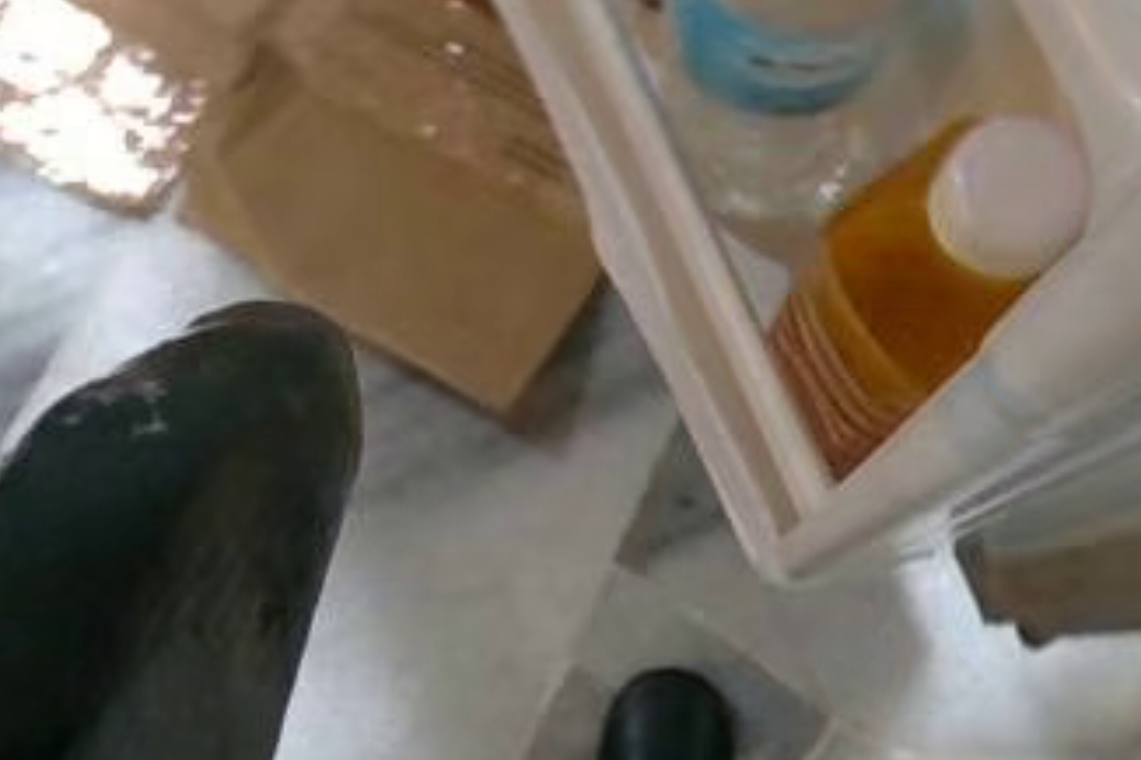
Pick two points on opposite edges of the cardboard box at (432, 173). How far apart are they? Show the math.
Actual span: about 22.1 cm
Endpoints: (264, 58), (594, 283)
Span in pixels = sqrt((594 - 264)^2 + (283 - 58)^2) = 399 px
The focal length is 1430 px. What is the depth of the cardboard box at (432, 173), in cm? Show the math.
Depth = focal length * actual span / span in pixels = 1430 * 22.1 / 399 = 79.2 cm
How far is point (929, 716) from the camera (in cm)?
69.5
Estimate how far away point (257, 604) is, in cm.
7.8
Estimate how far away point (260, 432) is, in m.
0.079
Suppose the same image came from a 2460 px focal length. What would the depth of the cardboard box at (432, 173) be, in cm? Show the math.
Depth = focal length * actual span / span in pixels = 2460 * 22.1 / 399 = 136.3 cm
